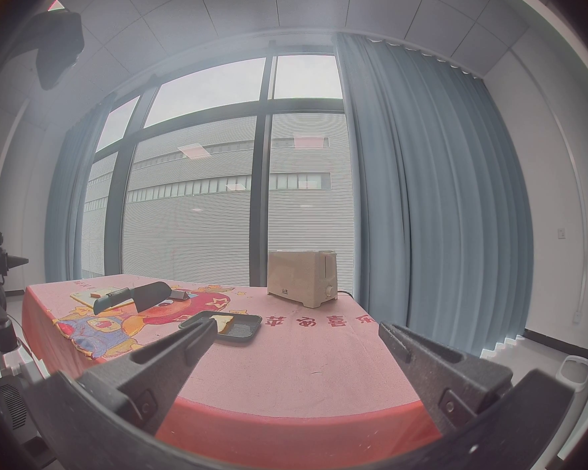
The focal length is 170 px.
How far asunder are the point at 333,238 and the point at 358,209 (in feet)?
0.892

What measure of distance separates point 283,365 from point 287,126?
131.7 cm

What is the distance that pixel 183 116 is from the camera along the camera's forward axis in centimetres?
121.4

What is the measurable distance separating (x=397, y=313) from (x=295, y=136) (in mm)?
1231

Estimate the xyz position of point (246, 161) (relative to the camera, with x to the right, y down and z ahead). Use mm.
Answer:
(-351, -536, 1197)

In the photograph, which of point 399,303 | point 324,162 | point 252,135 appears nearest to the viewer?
point 399,303

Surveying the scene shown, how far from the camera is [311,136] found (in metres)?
1.097

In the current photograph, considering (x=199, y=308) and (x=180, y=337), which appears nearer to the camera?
(x=180, y=337)

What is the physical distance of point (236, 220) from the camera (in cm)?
118.2

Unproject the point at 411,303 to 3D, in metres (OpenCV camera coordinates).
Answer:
(0.616, 0.360, 0.761)

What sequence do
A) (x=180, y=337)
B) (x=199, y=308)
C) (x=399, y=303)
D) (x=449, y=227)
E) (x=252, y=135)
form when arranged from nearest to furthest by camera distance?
(x=180, y=337) < (x=199, y=308) < (x=399, y=303) < (x=449, y=227) < (x=252, y=135)

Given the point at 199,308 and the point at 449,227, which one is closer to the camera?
the point at 199,308

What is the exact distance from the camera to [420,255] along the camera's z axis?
78.4 cm

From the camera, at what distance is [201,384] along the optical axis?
6.32 inches

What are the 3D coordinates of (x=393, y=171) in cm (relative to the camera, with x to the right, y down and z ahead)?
(48.5, -31.4, 75.2)

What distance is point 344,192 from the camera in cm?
105.4

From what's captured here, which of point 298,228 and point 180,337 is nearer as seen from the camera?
point 180,337

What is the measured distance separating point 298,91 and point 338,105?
1.152 feet

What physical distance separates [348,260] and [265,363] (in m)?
0.901

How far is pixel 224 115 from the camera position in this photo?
1.202m

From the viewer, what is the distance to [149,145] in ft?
4.269

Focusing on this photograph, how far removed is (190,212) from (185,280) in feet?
1.730

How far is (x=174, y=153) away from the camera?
49.64 inches
